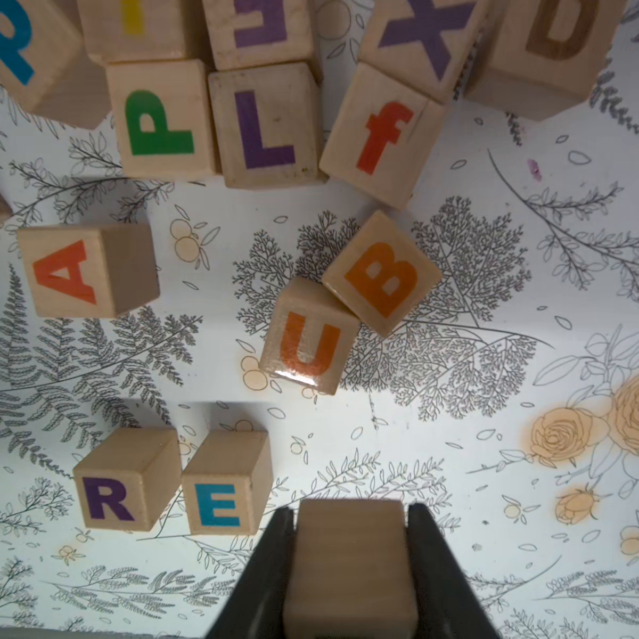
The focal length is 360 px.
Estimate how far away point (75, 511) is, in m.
0.190
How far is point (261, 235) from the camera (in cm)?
14.5
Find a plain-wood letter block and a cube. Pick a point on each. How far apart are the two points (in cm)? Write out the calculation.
Plain-wood letter block: pixel (90, 267), depth ≈ 12.1 cm
Cube: pixel (23, 36), depth ≈ 10.3 cm
Difference across the image ≈ 6.0 cm
Depth difference = 12.1 - 10.3 = 1.8 cm
Straight-line distance = sqrt(difference across the image^2 + depth difference^2) = sqrt(6.0^2 + 1.8^2) = 6.3 cm
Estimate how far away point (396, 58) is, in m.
0.100
